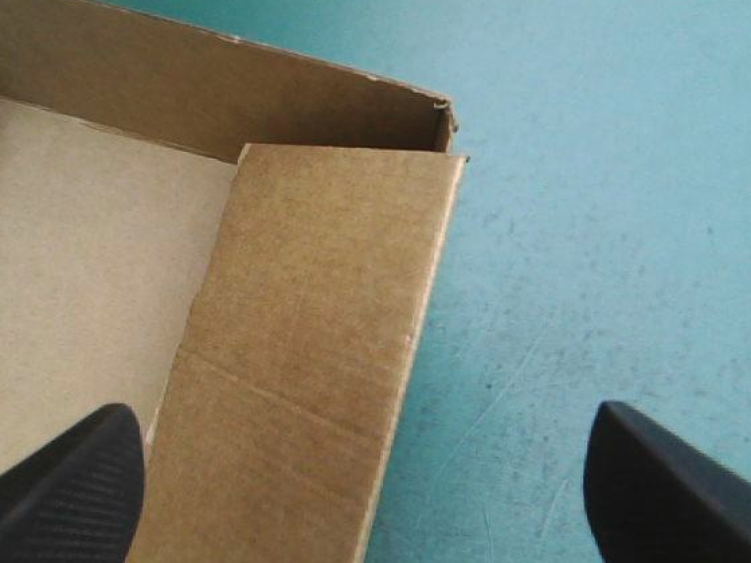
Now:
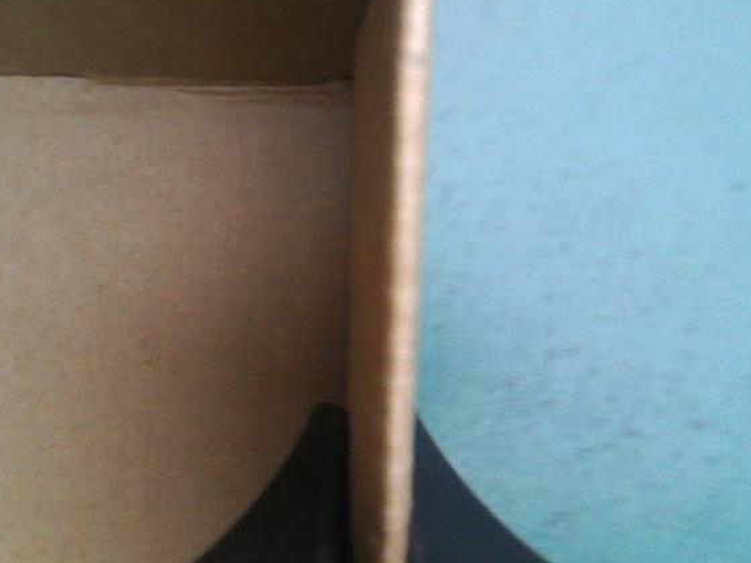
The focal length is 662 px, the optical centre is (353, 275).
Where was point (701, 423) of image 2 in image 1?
[691, 391]
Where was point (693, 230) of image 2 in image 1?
[681, 257]
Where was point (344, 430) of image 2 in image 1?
on the gripper
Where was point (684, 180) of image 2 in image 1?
[674, 225]
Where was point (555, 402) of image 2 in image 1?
[585, 368]
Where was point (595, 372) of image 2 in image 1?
[614, 349]
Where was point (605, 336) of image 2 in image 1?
[620, 325]
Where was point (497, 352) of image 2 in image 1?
[545, 331]
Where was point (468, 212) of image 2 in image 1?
[527, 238]
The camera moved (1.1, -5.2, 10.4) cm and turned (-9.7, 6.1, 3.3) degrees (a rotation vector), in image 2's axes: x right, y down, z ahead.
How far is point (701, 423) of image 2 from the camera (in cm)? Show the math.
Match in image 1: (691, 391)
Lens distortion: small
Without the rotation = (691, 391) rotated by (9.7, -6.1, -3.3) degrees = (605, 259)
Parallax in y = 259 - 423 = -164 px
Pixels from centre = 259 - 275 = -16 px
Depth = (focal length · move down - pixels from centre · move ahead) / parallax = (662 · (-5.2) - (-16) · 10.4) / (-164) = (-3442.4 - (-166.4)) / (-164) = -3276 / (-164) = 20.0 cm
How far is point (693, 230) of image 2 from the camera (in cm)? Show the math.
Match in image 1: (681, 257)
Lens distortion: small
Without the rotation = (681, 257) rotated by (9.7, -6.1, -3.3) degrees = (598, 130)
Parallax in y = 130 - 230 = -100 px
Pixels from centre = 130 - 275 = -145 px
Depth = (focal length · move down - pixels from centre · move ahead) / parallax = (662 · (-5.2) - (-145) · 10.4) / (-100) = (-3442.4 - (-1508)) / (-100) = -1934.4 / (-100) = 19.3 cm
